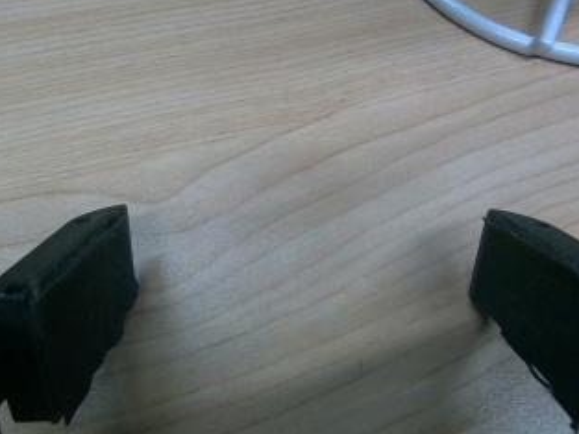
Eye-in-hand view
The z-distance from the camera to the point at (228, 246) is 4 inches.
Checking the point at (254, 43) against the point at (80, 303), the one with less depth is the point at (80, 303).
distance from the point at (80, 303) to the point at (496, 362) is roughly 4 inches
In this photo, of the point at (496, 362) and the point at (106, 93), the more distant one is the point at (106, 93).
From where the picture was taken, the point at (123, 252) is about 4 inches away.
The z-distance from the camera to the point at (4, 335) is 2 inches.
The point at (254, 43) lies at a distance from the point at (106, 93) of about 2 inches.
